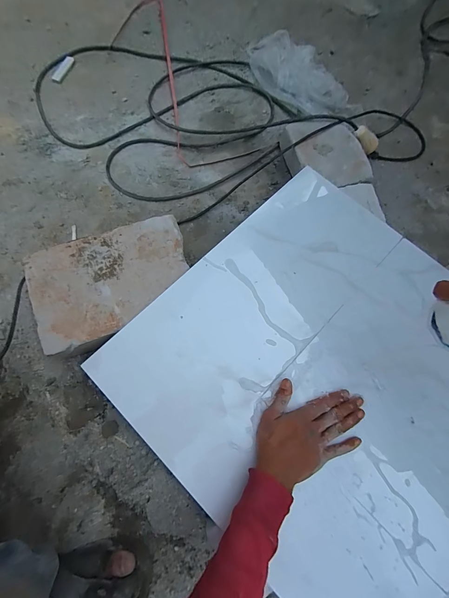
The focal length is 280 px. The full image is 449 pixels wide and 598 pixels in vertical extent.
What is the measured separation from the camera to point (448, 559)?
391 millimetres

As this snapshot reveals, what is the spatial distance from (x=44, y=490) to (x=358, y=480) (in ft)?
1.651

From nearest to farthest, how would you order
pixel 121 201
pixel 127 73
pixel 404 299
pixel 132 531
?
pixel 132 531 < pixel 404 299 < pixel 121 201 < pixel 127 73

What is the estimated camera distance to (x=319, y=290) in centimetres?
51.8

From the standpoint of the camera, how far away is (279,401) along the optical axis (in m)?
0.434

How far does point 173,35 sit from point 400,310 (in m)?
0.959

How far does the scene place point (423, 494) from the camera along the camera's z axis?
0.410 m

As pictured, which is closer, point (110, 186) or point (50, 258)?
point (50, 258)

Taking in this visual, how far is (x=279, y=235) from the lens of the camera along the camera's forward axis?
542 mm

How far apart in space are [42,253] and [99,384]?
0.272 meters

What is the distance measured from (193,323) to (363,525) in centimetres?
39.2

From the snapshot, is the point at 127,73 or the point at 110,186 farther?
the point at 127,73

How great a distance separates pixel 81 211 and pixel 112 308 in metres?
0.294

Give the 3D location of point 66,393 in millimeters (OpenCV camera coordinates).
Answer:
(-290, 174, 510)

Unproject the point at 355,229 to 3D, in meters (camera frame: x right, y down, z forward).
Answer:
(0.263, -0.139, 0.558)

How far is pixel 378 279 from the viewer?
52.9cm

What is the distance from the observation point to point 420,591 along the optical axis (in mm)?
376

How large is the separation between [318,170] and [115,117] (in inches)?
21.46

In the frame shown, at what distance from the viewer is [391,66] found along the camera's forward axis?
793 millimetres

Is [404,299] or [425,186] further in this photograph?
[425,186]

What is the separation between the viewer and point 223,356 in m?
0.470

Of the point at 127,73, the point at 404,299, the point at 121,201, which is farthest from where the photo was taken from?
the point at 127,73

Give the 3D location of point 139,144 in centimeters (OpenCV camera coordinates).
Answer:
(-21.9, -39.7, 71.2)
